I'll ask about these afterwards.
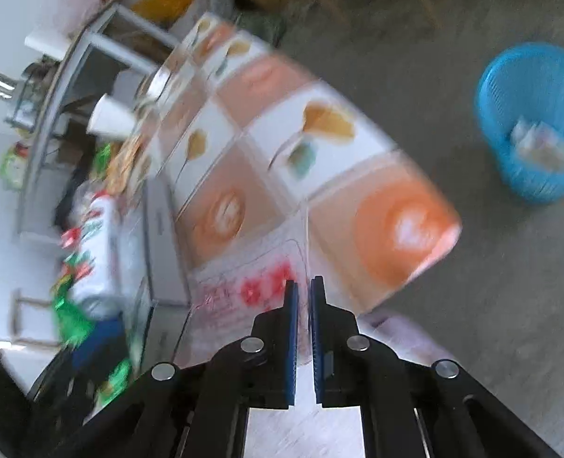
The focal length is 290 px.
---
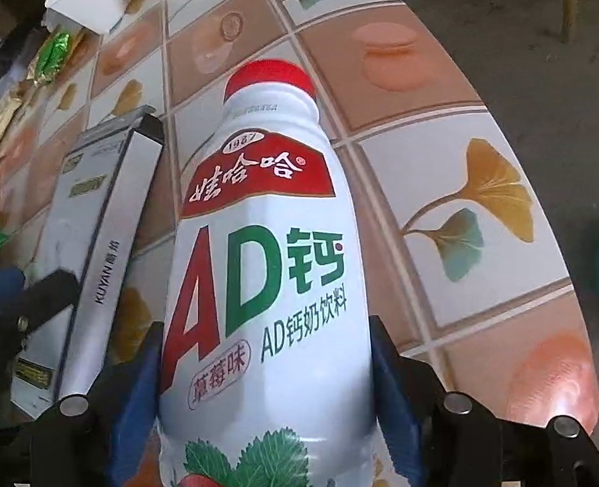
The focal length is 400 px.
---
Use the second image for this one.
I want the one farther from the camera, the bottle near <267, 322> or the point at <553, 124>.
The point at <553, 124>

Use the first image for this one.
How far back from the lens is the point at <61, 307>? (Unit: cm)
Around 24.5 cm

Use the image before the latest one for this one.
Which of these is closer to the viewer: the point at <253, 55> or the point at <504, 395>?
The point at <253, 55>

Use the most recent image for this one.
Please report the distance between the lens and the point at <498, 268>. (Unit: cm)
Around 13.9 cm

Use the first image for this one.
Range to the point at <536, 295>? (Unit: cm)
Around 37.2 cm

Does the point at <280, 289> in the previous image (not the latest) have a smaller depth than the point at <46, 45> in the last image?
Yes

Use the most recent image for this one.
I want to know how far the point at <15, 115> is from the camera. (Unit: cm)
Around 45.0 cm

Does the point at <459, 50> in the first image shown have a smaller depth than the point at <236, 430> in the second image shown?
No

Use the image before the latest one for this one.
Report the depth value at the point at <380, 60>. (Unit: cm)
Around 71.9 cm

